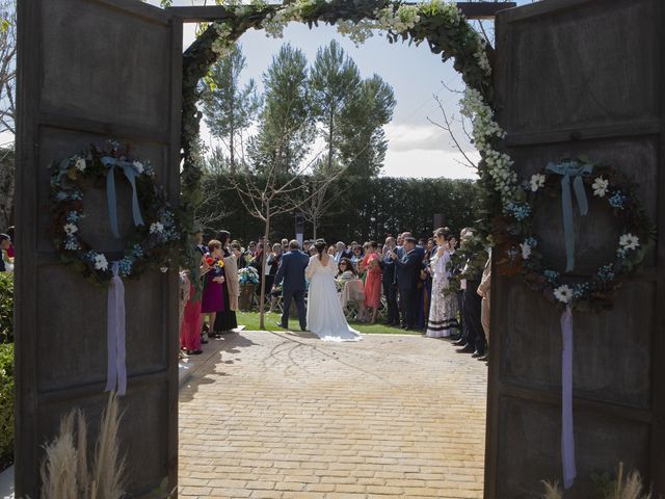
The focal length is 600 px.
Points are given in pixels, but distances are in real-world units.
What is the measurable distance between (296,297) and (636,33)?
36.8 feet

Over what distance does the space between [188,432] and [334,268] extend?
787 cm

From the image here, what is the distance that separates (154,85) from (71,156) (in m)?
0.84

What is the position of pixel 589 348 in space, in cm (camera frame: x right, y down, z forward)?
(159, 62, 372)

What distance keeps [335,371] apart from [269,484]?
14.4ft

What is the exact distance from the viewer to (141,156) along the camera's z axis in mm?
4113

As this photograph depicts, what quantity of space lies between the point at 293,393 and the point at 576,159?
5378 mm

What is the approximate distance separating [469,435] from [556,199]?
11.0 ft

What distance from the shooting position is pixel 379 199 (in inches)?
1259

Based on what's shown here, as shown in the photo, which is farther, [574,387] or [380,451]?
[380,451]

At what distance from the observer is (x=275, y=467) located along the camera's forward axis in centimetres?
538

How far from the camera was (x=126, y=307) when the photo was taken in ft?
13.3

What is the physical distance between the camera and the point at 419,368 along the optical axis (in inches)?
376

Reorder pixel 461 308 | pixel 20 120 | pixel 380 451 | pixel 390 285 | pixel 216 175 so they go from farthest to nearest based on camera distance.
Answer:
pixel 216 175 > pixel 390 285 > pixel 461 308 > pixel 380 451 > pixel 20 120

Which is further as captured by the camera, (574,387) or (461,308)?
(461,308)

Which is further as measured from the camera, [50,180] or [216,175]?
[216,175]

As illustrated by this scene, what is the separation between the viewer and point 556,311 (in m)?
3.85

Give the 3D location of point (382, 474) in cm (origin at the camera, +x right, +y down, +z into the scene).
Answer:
(44, 195, 521)

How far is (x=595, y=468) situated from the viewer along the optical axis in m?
3.74

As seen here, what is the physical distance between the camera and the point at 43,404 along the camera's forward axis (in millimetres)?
3631

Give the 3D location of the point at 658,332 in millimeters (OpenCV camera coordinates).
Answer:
(1862, 472, 3434)

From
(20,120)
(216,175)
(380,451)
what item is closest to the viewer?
(20,120)

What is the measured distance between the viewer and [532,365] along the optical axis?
3979 mm
